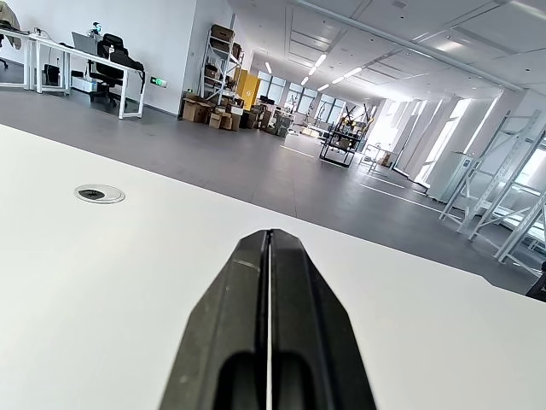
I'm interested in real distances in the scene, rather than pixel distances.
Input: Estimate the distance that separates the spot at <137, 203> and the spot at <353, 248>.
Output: approx. 352 millimeters
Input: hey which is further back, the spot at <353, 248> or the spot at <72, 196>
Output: the spot at <353, 248>
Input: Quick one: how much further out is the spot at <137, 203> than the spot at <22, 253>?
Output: approx. 134 millimeters
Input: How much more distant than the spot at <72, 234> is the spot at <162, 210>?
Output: approx. 99 millimeters
